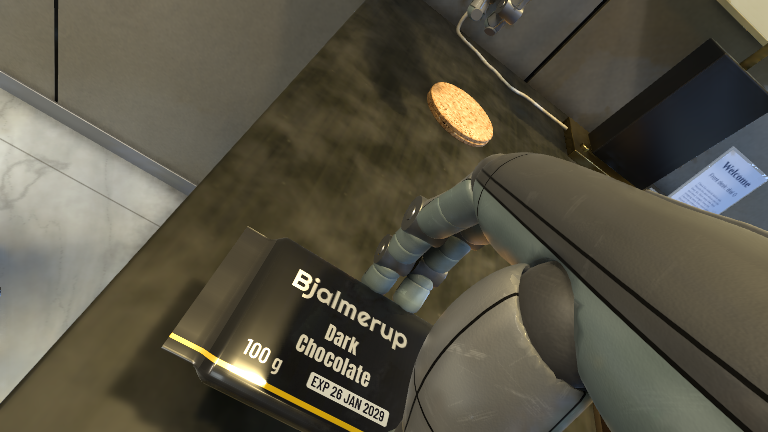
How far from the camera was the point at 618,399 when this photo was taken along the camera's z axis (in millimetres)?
65

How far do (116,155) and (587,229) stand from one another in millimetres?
1330

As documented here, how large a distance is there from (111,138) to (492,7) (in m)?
1.008

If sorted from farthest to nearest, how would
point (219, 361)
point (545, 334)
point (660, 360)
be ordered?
1. point (219, 361)
2. point (545, 334)
3. point (660, 360)

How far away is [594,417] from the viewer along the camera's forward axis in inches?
14.12

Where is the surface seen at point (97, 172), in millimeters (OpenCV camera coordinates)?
(-754, -114, 1092)

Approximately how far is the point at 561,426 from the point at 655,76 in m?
0.809

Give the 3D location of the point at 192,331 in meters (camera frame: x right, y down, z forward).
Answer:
(-0.076, 0.046, 0.165)

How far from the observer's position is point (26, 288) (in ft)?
2.870

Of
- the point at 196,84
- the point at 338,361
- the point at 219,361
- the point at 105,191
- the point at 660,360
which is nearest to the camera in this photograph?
the point at 660,360

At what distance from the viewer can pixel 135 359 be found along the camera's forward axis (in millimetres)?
204

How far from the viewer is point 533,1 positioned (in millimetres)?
678

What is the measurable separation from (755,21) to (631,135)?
0.215 meters

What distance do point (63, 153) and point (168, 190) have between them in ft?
0.843

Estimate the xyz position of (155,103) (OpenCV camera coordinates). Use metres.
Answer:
(-0.552, -0.272, 1.003)

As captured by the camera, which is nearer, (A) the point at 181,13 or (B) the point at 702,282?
(B) the point at 702,282

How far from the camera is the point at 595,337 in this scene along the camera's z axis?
0.231ft

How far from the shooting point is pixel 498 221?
114 millimetres

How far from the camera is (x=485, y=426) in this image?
0.087 meters

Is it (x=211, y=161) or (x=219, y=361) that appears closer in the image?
(x=219, y=361)

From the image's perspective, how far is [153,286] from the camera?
8.93 inches

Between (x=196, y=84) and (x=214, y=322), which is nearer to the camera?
(x=214, y=322)

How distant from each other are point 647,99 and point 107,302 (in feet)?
2.401
